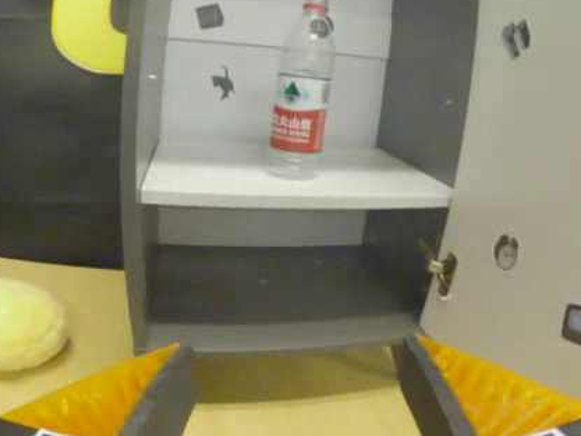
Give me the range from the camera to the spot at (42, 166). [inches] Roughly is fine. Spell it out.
Thirty inches
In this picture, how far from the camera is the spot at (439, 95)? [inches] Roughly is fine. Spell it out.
Twenty-two inches
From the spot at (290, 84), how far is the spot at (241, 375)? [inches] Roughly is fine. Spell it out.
Nineteen inches
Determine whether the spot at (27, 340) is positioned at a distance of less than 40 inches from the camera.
Yes
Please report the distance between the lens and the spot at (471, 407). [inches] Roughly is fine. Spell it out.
Four inches
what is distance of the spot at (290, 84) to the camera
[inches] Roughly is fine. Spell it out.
Nineteen inches
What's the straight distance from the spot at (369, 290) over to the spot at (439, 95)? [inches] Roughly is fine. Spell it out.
Thirteen inches
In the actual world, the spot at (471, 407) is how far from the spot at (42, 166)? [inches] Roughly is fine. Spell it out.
Thirty-four inches
